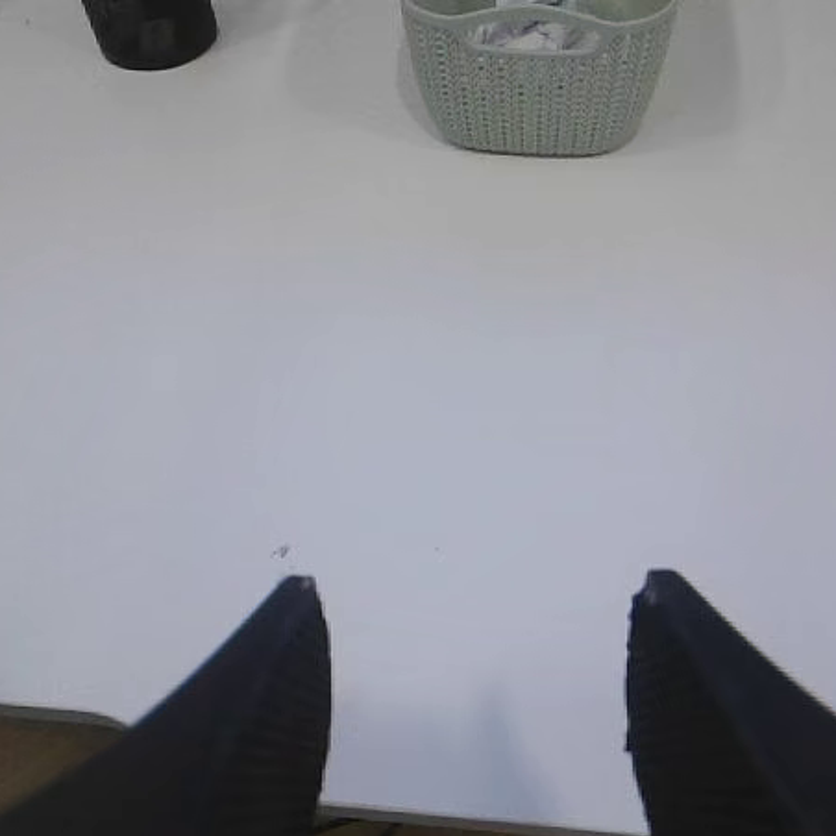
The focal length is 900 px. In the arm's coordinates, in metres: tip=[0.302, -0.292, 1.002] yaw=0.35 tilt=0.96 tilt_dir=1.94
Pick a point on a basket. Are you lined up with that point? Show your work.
Basket: pixel (537, 84)
Where the gripper would land if lowered vertically: (478, 817)
Error right in the picture ≈ 0.037 m
Error up in the picture ≈ 0.356 m
Picture right, in the arm's axes = (cos(yaw), sin(yaw)) = (cos(0.35), sin(0.35)) = (0.939, 0.343)
Picture up, in the arm's axes = (-sin(yaw), cos(yaw)) = (-0.343, 0.939)
Move = error right × picture right + error up × picture up = 0.037 × (0.939, 0.343) + 0.356 × (-0.343, 0.939) = (-0.087, 0.347) m
New position = tip + move = (0.302, -0.292) + (-0.087, 0.347) = (0.215, 0.055) m
Length of the move = √((-0.087)² + 0.347²) = 0.358 m
Lined up (within 0.02 m)? 0.358 ≥ 0.02, so no
